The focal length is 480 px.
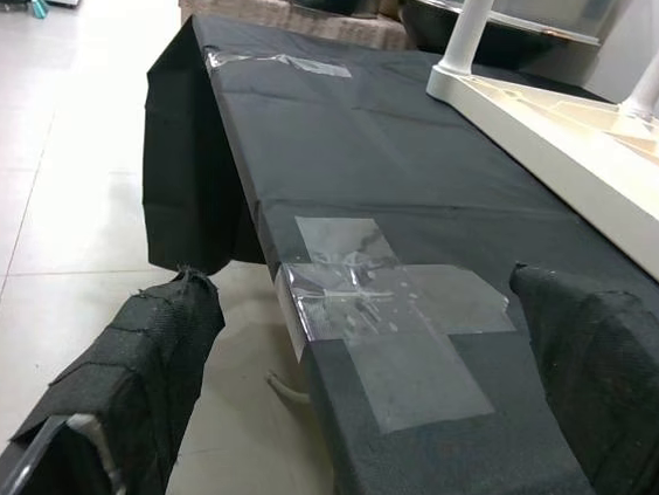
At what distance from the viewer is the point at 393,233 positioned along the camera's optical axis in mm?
311

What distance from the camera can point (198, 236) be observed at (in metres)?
0.885

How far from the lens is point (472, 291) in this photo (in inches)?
10.85

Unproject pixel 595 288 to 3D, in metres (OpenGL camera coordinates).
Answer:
(0.045, -0.007, -0.079)

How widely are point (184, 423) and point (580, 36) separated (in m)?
1.072

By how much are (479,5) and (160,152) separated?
1.806ft

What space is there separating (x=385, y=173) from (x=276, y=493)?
66.7cm

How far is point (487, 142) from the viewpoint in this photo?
533 millimetres

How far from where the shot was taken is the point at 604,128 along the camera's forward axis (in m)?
0.622

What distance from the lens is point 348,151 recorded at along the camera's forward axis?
16.07 inches

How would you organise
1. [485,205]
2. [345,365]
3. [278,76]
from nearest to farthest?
[345,365]
[485,205]
[278,76]

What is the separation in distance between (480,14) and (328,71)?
206 mm

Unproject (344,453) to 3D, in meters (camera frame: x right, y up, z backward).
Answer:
(0.005, -0.076, -0.177)

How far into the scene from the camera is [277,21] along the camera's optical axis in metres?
1.071

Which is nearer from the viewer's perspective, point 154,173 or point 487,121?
point 487,121

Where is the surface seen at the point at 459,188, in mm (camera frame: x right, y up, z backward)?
(109, 49, -399)

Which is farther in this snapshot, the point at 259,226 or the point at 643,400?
the point at 259,226

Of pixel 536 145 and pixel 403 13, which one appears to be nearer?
pixel 536 145

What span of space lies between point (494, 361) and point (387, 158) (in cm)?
23.1

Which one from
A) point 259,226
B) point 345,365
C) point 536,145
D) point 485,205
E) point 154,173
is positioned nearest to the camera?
point 345,365

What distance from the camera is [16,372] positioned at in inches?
35.56

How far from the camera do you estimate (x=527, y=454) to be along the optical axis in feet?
0.612

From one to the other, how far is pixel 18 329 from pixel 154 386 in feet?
3.628
